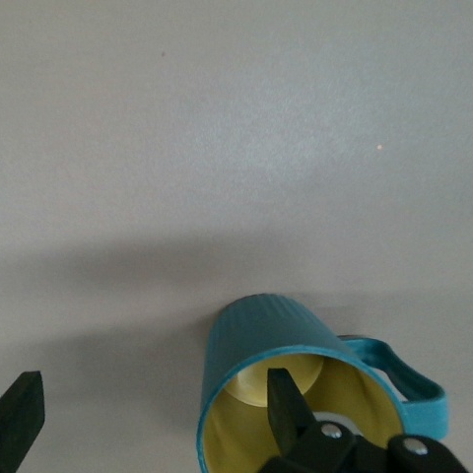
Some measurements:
[request] How far from the camera would you say the cup @ (259, 330) is (centimeters)? Just the number.
[reply] 17.3
[request] I need to line up with the cup @ (259, 330). How far sideways (centimeters)? Just the number. Use signs: + is right.
[reply] 4.7
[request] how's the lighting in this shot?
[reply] it's fairly dim and soft, with a faint bright patch on the surface and some blurry shadows.
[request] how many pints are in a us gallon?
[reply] 8 pints
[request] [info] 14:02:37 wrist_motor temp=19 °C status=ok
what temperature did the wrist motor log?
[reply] 19 °c
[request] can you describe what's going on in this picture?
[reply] a blue mug with a yellow inside is lying on its side on a plain grey surface, with its handle to the right. dark gripper fingers come in from the bottom and left edges, and one of them overlaps the mug's opening. the rest of the surface is mostly empty.
